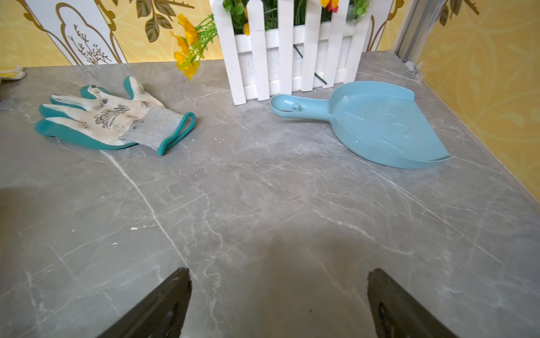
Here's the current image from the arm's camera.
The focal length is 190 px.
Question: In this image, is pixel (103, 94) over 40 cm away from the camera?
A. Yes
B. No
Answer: B

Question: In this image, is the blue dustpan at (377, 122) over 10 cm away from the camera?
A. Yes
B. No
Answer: A

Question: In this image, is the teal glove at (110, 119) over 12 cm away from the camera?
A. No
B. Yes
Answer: B

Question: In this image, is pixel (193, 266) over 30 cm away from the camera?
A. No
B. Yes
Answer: A

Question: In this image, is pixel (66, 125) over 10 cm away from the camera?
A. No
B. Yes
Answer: B

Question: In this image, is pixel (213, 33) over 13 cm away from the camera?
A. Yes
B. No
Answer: A

